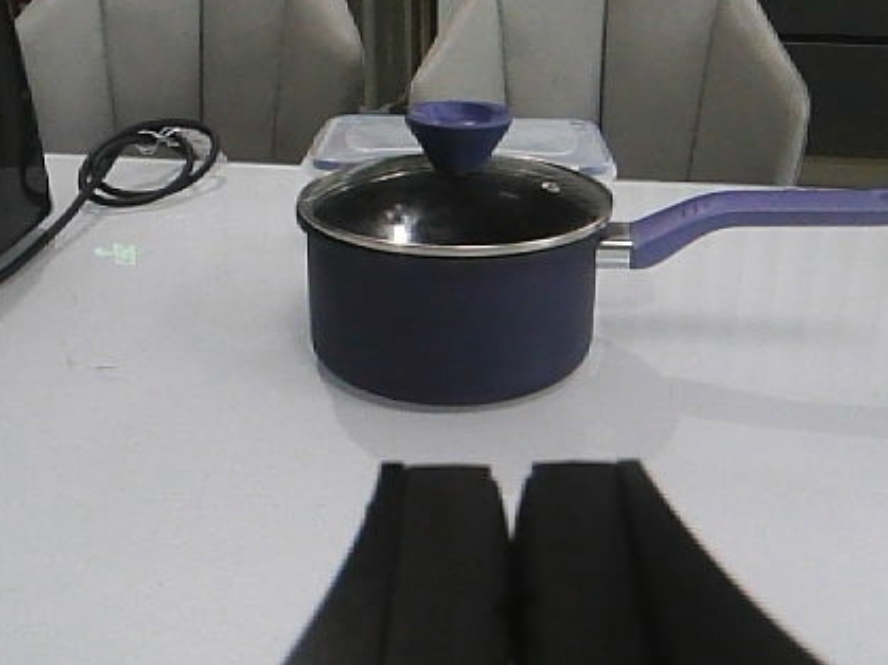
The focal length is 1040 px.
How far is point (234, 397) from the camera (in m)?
0.549
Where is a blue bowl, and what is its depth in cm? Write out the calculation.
Location: (458, 134)
Endpoints: (416, 136), (501, 136)
Size in pixels = 501 − 416 = 85 px
Real size ≈ 4.5 cm
Distance = focal length × real size / size in pixels = 1040 × 4.5 / 85 = 55.1 cm
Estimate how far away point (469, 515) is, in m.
0.107
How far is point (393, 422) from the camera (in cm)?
52.8
